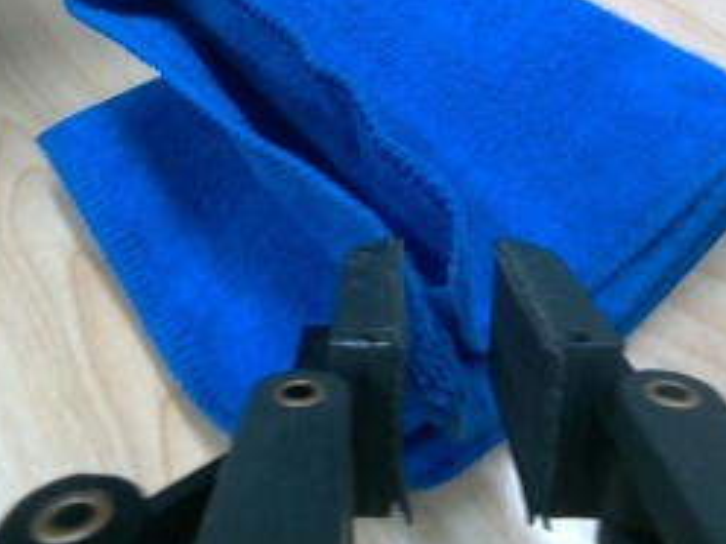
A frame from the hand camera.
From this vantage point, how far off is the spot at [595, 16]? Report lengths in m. The spot at [595, 16] appears at a camera distance of 0.168 metres.
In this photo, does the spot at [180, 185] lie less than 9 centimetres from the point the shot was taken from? no
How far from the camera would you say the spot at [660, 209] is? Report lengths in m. The spot at [660, 209] has a depth from the camera of 0.141 metres.
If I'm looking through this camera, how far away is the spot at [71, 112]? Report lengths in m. Measured from the camera, the spot at [71, 112] is 0.221 metres away.
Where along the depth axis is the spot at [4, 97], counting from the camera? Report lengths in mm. In this image, the depth of the spot at [4, 97] is roughly 230 millimetres.
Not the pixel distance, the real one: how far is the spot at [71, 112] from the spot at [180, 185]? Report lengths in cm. The actual distance between the spot at [71, 112] and the spot at [180, 185] is close to 8.1 centimetres.
